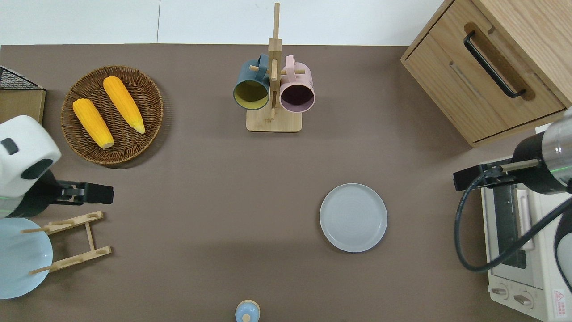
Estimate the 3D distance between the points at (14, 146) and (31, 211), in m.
0.098
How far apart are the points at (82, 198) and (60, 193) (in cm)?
2.8
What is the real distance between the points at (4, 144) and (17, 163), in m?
0.026
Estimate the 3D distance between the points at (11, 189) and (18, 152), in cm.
4.0
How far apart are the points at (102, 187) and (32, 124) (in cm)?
13.3
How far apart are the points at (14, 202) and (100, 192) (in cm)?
11.1
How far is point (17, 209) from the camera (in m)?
0.366
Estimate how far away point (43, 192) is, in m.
0.390
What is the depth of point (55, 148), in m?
0.351
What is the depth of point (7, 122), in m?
0.345
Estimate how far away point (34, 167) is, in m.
0.341
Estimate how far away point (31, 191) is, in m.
0.371
